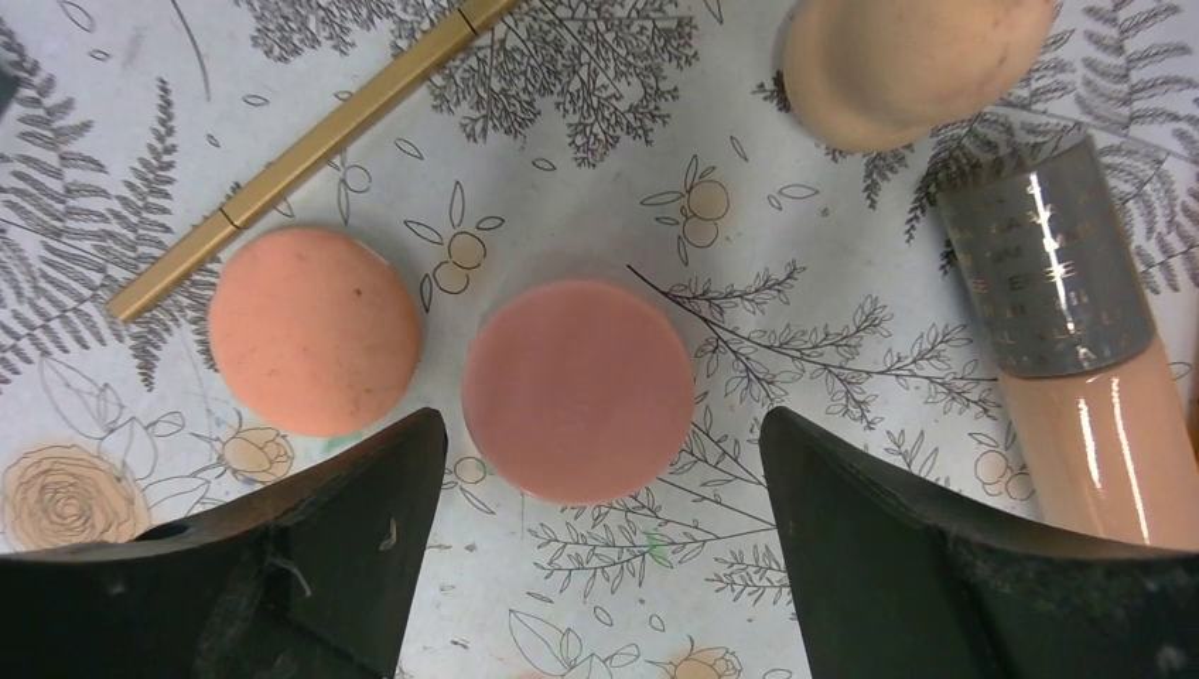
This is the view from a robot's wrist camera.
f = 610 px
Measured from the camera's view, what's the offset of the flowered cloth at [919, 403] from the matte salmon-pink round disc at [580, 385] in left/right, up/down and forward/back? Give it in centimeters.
8.8 cm to the right, 0.6 cm down, 1.8 cm forward.
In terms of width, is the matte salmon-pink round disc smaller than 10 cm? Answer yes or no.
Yes.
